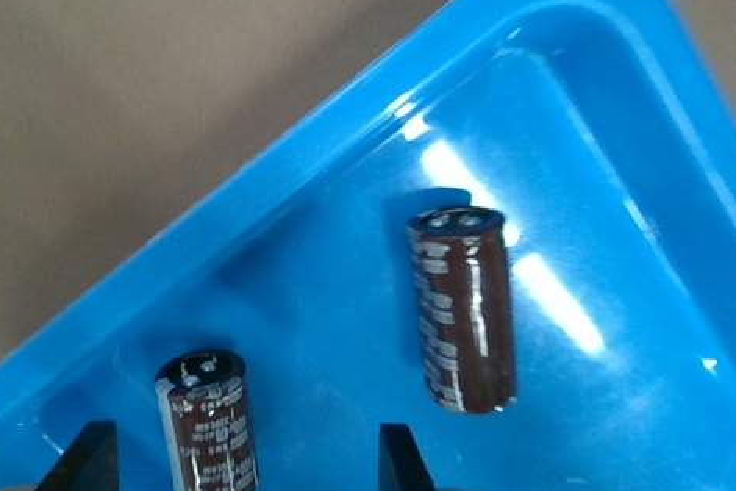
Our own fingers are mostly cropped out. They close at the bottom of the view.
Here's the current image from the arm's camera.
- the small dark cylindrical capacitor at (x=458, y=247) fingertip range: 85 millimeters
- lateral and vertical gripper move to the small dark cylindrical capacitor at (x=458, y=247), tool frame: 60 millimeters to the right, 59 millimeters up
